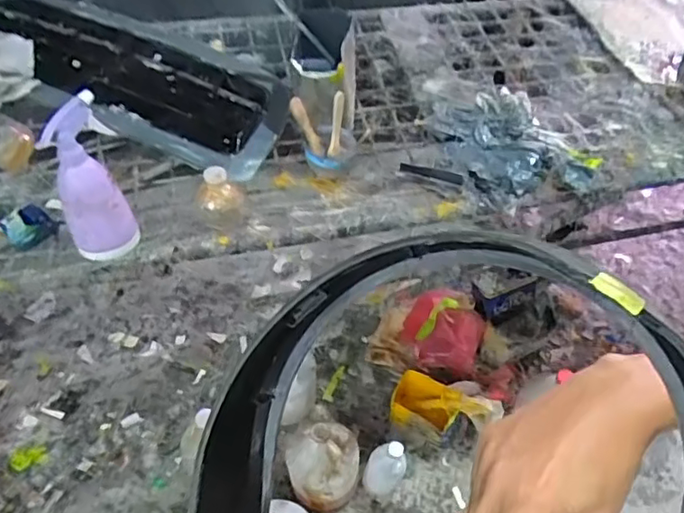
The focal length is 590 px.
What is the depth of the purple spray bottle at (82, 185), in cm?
78.5
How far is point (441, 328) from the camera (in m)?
1.534
